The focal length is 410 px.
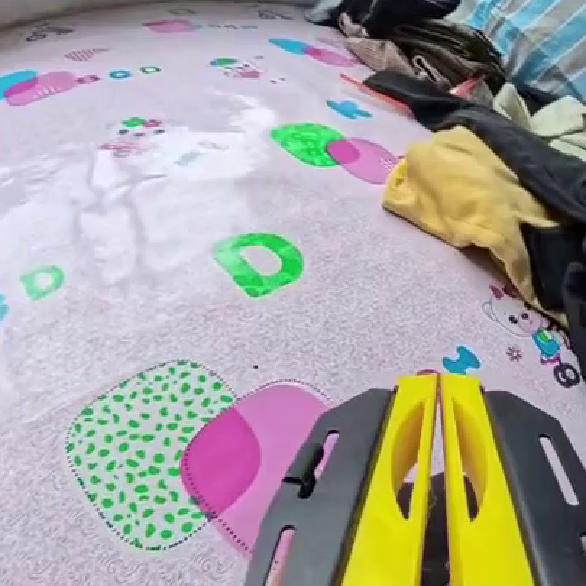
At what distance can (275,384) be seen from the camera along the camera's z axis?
39.7cm

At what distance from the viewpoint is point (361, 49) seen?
1.213m

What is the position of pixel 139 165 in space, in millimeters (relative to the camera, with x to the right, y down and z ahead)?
(-236, -193, 607)

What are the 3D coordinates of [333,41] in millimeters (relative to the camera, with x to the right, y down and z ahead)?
(82, -898, 1346)

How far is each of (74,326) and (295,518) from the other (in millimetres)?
403

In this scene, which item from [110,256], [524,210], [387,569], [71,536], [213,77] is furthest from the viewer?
[213,77]

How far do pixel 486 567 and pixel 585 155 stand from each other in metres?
1.216

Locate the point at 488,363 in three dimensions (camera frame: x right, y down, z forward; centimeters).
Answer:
(24.0, 8.3, 45.8)

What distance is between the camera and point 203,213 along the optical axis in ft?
1.813

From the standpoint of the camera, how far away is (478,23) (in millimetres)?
1331

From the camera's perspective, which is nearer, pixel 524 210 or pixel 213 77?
pixel 524 210

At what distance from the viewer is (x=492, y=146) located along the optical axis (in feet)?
2.540

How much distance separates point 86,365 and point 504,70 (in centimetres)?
158.8

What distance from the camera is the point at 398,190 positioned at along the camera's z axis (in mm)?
658

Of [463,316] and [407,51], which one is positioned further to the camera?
[407,51]

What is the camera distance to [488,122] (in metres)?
0.820

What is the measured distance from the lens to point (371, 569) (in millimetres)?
61

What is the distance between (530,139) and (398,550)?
3.214 feet

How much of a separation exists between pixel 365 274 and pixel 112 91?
65.7 centimetres

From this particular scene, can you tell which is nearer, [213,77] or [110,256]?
[110,256]

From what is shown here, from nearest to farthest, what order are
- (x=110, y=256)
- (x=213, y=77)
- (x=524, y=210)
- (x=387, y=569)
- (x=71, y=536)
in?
(x=387, y=569) → (x=71, y=536) → (x=110, y=256) → (x=524, y=210) → (x=213, y=77)

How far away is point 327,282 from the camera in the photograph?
19.77 inches

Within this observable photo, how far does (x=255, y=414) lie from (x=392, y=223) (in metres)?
0.381
